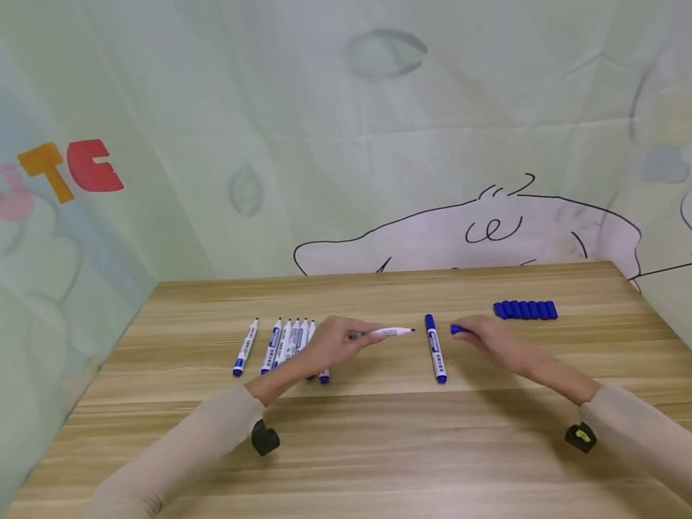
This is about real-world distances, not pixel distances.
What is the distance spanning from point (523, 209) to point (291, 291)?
494 mm

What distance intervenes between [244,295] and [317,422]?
0.333m

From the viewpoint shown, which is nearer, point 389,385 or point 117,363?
point 389,385

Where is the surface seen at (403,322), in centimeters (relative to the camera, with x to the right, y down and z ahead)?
(10.4, 12.7, 63.9)

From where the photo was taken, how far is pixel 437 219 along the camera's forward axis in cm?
67.6

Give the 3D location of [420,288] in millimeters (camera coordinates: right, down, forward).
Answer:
(152, 65, 714)

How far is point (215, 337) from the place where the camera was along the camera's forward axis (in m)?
0.648

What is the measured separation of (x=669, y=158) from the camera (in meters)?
0.544

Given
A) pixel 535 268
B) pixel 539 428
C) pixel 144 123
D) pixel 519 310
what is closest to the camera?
pixel 539 428

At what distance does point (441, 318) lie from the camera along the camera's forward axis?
640mm

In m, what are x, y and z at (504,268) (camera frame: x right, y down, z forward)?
(0.342, 0.022, 0.746)

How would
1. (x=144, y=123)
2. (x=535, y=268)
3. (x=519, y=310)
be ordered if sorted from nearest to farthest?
(x=144, y=123)
(x=519, y=310)
(x=535, y=268)

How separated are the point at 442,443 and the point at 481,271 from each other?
0.401 meters

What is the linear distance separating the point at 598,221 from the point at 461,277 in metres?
0.287

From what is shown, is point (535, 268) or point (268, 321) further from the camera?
point (535, 268)

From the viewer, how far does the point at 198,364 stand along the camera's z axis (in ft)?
1.986

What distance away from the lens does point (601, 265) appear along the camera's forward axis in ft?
2.367

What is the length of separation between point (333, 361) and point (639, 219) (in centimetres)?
62.2

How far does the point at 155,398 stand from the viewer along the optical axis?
56.5 cm

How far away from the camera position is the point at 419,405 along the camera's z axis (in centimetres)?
52.5

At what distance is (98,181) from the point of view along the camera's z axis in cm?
61.6

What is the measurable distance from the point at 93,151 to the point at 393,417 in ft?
2.185
